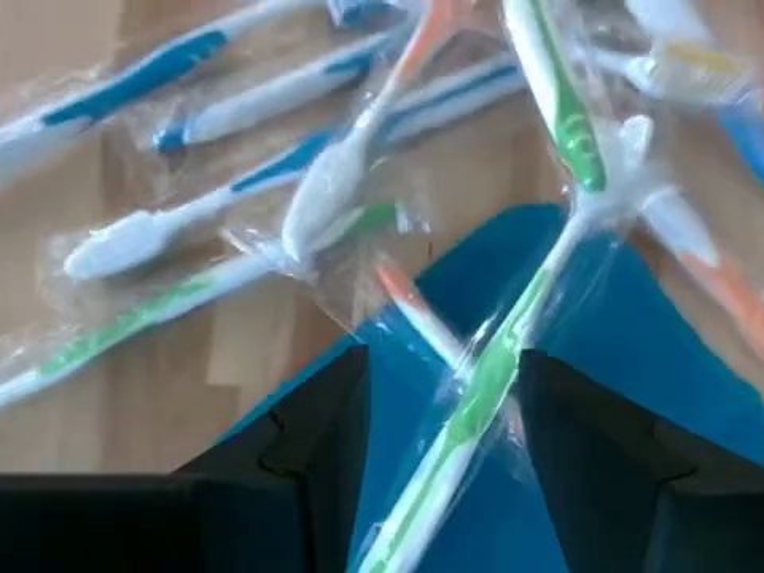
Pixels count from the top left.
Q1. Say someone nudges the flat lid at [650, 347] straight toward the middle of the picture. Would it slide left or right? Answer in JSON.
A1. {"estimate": "left"}

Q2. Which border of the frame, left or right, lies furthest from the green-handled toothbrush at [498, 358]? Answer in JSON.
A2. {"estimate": "left"}

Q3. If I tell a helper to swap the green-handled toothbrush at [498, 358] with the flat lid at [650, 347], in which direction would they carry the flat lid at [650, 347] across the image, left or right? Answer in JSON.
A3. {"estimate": "left"}

